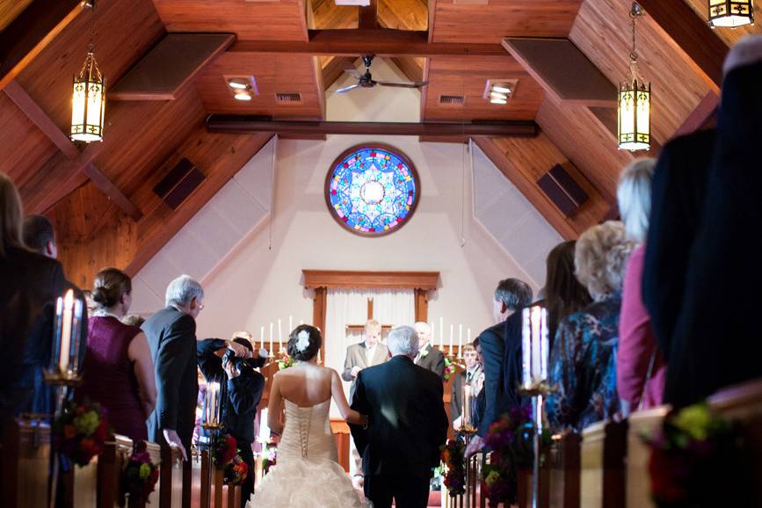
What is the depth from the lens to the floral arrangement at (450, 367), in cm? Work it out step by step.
Edge pixels: (448, 357), (447, 380)
Real size across the view ~ 23.4 cm
Size in pixels = sqrt((448 - 447)**2 + (380 - 357)**2) = 23 px
Focal length ~ 1090 px
Distance from the camera = focal length * real size / size in pixels = 1090 * 23.4 / 23 = 1109.0 cm
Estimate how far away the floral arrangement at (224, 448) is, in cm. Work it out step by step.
Edge pixels: (224, 433), (224, 467)
Real size across the view ~ 19.4 cm
Size in pixels = 467 - 433 = 34 px
Distance from the camera = focal length * real size / size in pixels = 1090 * 19.4 / 34 = 621.9 cm
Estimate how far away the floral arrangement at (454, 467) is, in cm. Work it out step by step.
Edge pixels: (452, 439), (454, 496)
Real size across the view ~ 34.9 cm
Size in pixels = sqrt((454 - 452)**2 + (496 - 439)**2) = 57 px
Distance from the camera = focal length * real size / size in pixels = 1090 * 34.9 / 57 = 667.4 cm
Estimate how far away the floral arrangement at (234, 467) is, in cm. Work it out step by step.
Edge pixels: (236, 454), (236, 485)
Real size across the view ~ 19.1 cm
Size in pixels = 485 - 454 = 31 px
Distance from the camera = focal length * real size / size in pixels = 1090 * 19.1 / 31 = 671.6 cm
